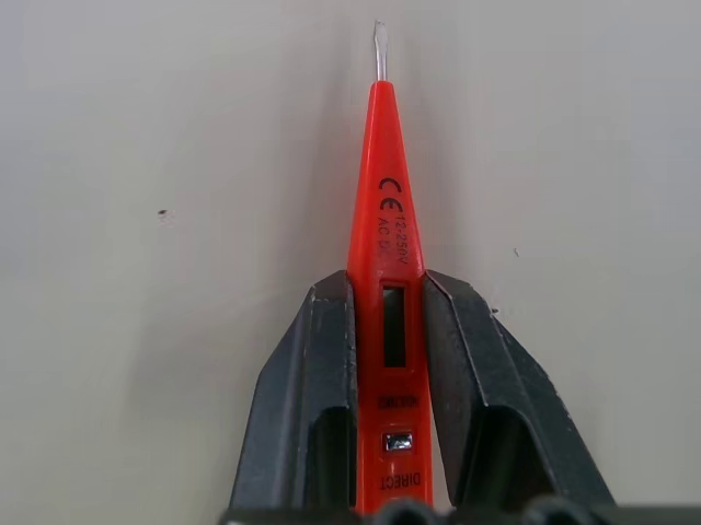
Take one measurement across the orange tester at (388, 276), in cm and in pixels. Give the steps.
Real size ≈ 1.5 cm
Opposite edges: (348, 278), (422, 275)
Size in pixels = sqrt((422 - 348)^2 + (278 - 275)^2) = 74 px
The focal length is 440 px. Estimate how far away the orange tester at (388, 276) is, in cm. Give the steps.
Distance = focal length * real size / size in pixels = 440 * 1.5 / 74 = 8.9 cm
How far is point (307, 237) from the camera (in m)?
0.104
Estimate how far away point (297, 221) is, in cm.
10.5
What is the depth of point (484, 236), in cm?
11.6
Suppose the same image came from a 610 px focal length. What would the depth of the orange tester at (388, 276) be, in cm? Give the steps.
Distance = focal length * real size / size in pixels = 610 * 1.5 / 74 = 12.4 cm
